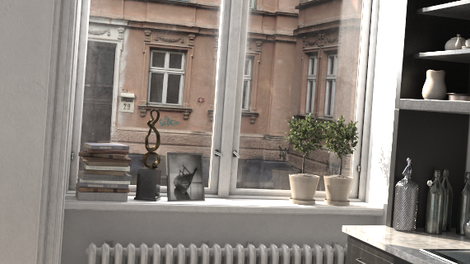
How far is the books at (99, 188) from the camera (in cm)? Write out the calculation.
Opposite edges: (76, 186), (129, 188)
Real size ≈ 27.4 cm
Apparent size = √((129 − 76)² + (188 − 186)²) = 53 px
Focal length ≈ 730 px
Depth = focal length × real size ÷ apparent size = 730 × 27.4 ÷ 53 = 377.4 cm
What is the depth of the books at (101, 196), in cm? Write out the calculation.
Opposite edges: (75, 194), (127, 197)
Real size ≈ 27.1 cm
Apparent size = √((127 − 75)² + (197 − 194)²) = 52 px
Depth = focal length × real size ÷ apparent size = 730 × 27.1 ÷ 52 = 380.4 cm
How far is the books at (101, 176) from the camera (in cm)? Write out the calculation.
Opposite edges: (77, 175), (130, 176)
Real size ≈ 27.7 cm
Apparent size = √((130 − 77)² + (176 − 175)²) = 53 px
Depth = focal length × real size ÷ apparent size = 730 × 27.7 ÷ 53 = 381.5 cm
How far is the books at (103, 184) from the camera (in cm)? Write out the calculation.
Opposite edges: (77, 184), (129, 185)
Real size ≈ 27.2 cm
Apparent size = √((129 − 77)² + (185 − 184)²) = 52 px
Depth = focal length × real size ÷ apparent size = 730 × 27.2 ÷ 52 = 381.8 cm
